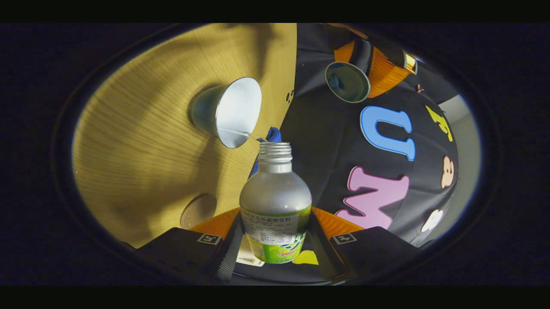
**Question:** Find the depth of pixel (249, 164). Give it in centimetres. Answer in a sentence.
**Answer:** The depth of pixel (249, 164) is 35.4 centimetres.

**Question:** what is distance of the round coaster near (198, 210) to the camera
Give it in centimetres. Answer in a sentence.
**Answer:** Along the camera's viewing axis, the round coaster near (198, 210) is 16.3 centimetres out.

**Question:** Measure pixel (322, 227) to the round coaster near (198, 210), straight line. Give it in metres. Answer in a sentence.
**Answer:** The direct distance between pixel (322, 227) and the round coaster near (198, 210) works out to 0.176 metres.

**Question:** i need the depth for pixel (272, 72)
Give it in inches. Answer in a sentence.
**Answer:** From where the picture was taken, pixel (272, 72) is about 9.9 inches away.

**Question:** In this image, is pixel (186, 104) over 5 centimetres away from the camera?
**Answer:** Yes

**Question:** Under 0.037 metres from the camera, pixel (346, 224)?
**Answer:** No

